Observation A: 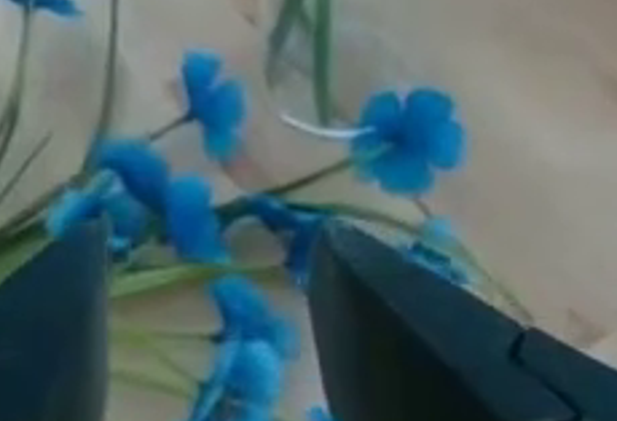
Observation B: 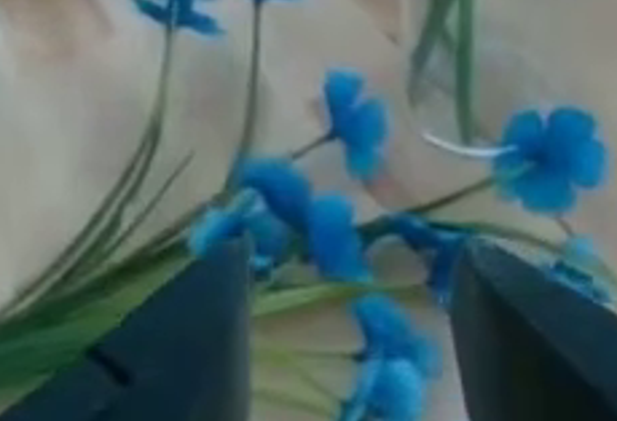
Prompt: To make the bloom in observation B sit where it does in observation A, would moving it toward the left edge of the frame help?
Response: yes

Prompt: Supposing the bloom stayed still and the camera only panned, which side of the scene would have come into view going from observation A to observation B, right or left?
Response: left

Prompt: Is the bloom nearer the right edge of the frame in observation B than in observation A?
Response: yes

